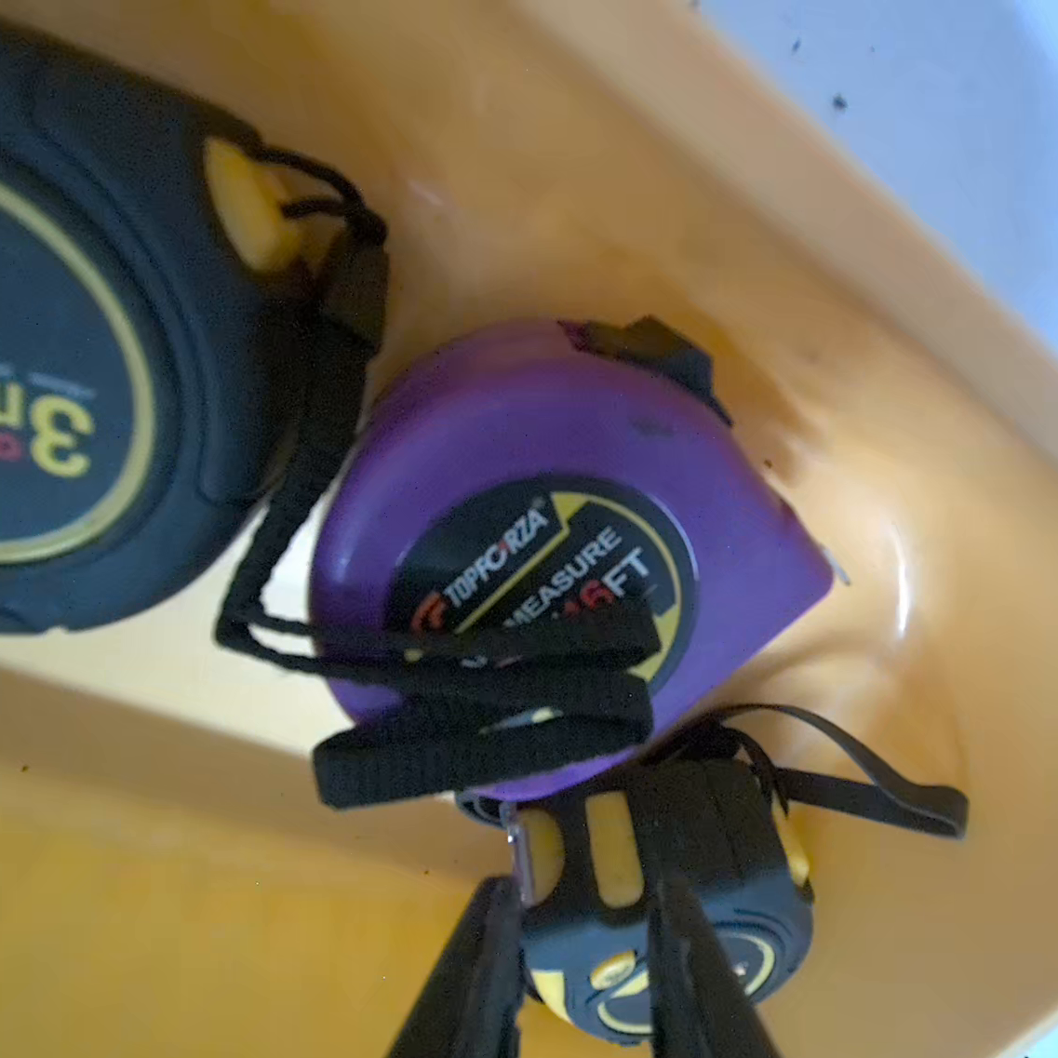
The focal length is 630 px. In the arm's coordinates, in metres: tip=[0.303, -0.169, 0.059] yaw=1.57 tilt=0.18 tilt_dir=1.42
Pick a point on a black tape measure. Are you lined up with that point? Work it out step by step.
Black tape measure: pixel (11, 288)
Where the gripper would land: (549, 684)
Offset right in the picture ≈ -0.055 m
Offset up in the picture ≈ 0.082 m
Picture right, in the arm's axes = (cos(yaw), sin(yaw)) = (cos(1.57), sin(1.57)) = (0.001, 1.000)
Picture up, in the arm's axes = (-sin(yaw), cos(yaw)) = (-1.000, 0.001)
Move = offset right × picture right + offset up × picture up = -0.055 × (0.001, 1.000) + 0.082 × (-1.000, 0.001) = (-0.082, -0.055) m
Goal = tip + move = (0.303, -0.169) + (-0.082, -0.055) = (0.221, -0.224) m
Distance to move = √((-0.082)² + (-0.055)²) = 0.099 m
Lined up (within 0.02 m)? 0.099 ≥ 0.02, so no
